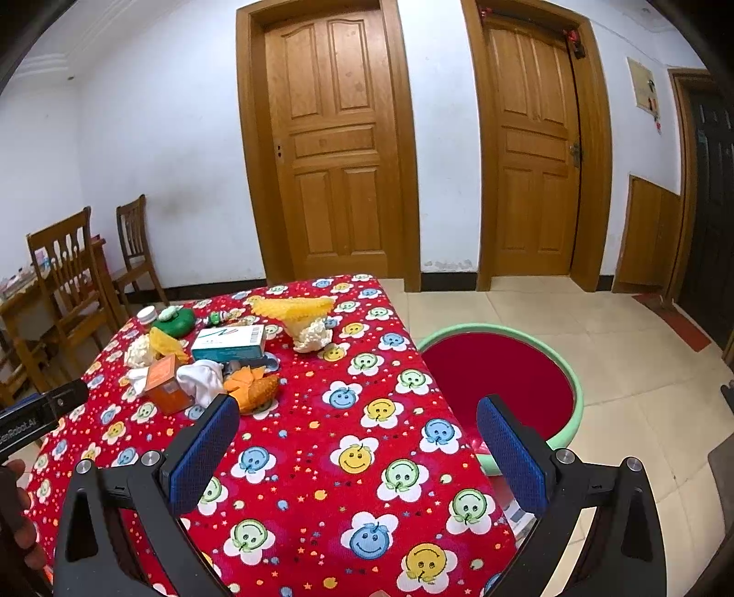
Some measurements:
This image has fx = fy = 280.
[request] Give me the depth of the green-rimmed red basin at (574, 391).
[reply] Its depth is about 0.26 m.
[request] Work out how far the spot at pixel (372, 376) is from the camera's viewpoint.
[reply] Estimated at 0.29 m.
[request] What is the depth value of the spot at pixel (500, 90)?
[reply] 1.17 m or so.
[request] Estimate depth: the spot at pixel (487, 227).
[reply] 1.45 m.
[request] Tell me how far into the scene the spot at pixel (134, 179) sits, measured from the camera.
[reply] That's 1.46 m.
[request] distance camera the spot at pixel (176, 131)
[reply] The camera is 1.29 m from the spot at pixel (176, 131).
